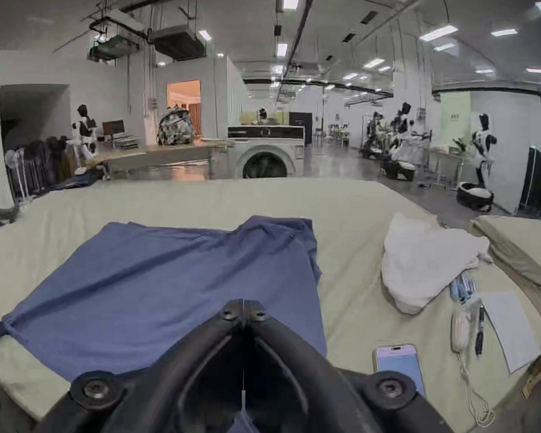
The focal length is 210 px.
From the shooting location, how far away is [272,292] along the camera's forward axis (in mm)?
365

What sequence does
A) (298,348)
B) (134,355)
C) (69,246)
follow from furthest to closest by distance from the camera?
(69,246) → (134,355) → (298,348)

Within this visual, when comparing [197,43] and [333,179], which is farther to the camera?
[197,43]

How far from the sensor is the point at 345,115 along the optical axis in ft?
23.268

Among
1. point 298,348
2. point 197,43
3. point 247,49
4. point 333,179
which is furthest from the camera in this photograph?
point 247,49

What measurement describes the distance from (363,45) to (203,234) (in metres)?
8.768

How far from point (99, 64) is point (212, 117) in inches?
149.59

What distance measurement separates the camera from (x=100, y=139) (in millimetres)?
4074

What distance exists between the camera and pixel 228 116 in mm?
5912

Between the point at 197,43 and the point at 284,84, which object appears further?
the point at 284,84

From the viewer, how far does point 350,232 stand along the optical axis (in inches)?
22.80

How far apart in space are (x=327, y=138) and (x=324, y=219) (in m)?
7.672

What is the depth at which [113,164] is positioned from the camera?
996 millimetres

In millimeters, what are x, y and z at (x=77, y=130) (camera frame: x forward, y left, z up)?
(2460, 3342, 1515)

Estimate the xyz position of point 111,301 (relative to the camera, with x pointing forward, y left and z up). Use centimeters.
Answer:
(29.9, 29.0, -16.4)

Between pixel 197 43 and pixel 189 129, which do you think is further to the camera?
pixel 197 43

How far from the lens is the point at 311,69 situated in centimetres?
653.2

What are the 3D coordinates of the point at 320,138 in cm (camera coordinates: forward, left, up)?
(749.5, -191.5, 285.7)

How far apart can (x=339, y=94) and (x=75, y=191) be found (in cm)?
828.5

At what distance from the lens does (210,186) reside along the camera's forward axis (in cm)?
95.6

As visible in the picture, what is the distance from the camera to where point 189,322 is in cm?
29.7

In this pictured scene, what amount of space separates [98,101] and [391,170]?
7.137 metres

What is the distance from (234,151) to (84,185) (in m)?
1.072
